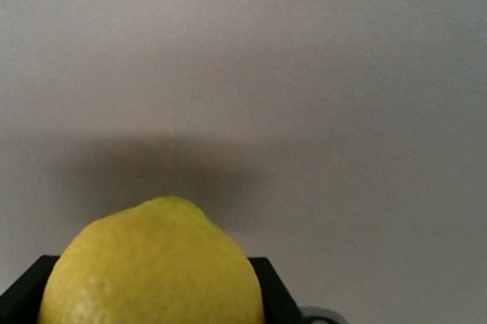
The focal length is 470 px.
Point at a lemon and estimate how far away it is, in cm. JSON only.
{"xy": [151, 307], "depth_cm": 10.4}
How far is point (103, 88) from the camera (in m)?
0.153
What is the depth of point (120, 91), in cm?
15.3
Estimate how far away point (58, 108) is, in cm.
15.7
